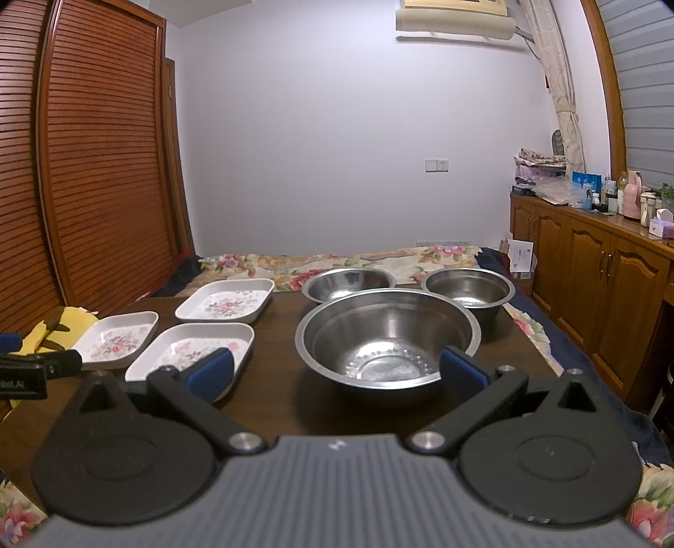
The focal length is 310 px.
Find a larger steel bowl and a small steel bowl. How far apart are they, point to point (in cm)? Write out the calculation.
Larger steel bowl: at (378, 343), depth ≈ 33.2 cm
Small steel bowl: at (333, 284), depth ≈ 45.8 cm
Offset across the image ≈ 7.9 cm
Depth offset = 45.8 - 33.2 = 12.6 cm
Straight-line distance = √(offset across the image² + depth offset²) = √(7.9² + 12.6²) = 14.9 cm
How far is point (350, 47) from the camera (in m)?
1.73
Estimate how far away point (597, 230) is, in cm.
102.3
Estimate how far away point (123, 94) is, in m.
0.85
